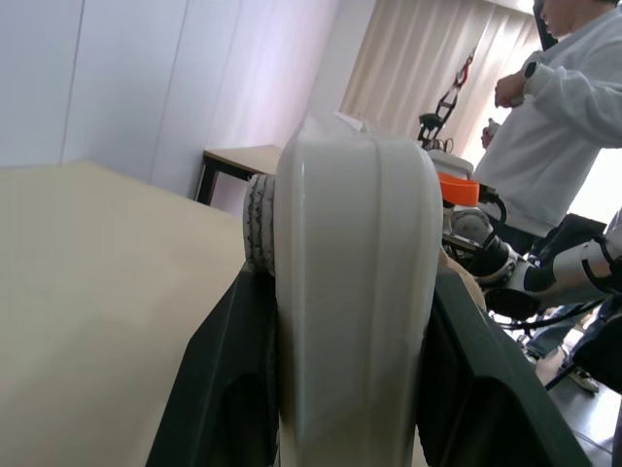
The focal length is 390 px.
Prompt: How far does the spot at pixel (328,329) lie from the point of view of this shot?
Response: 2.5 inches.

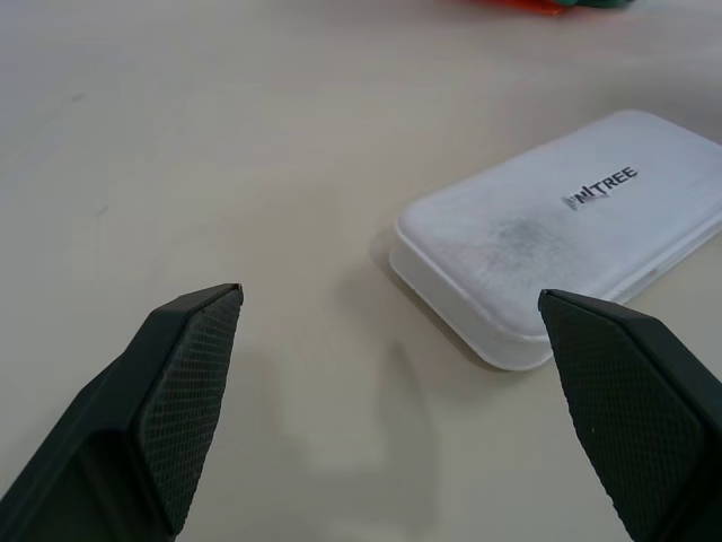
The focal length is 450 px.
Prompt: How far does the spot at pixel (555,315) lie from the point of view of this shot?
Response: 3.8 inches.

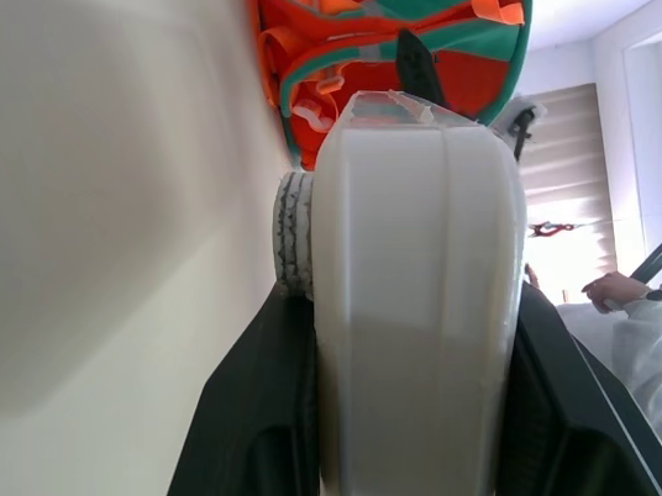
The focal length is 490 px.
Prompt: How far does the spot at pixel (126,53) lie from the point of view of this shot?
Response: 5.6 inches.

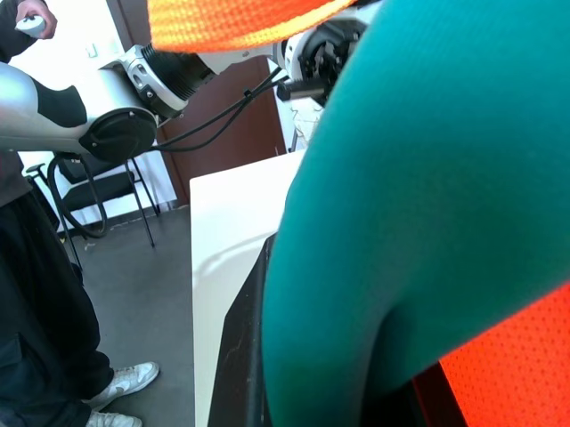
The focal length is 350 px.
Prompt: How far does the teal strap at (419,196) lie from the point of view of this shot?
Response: 1.8 inches.

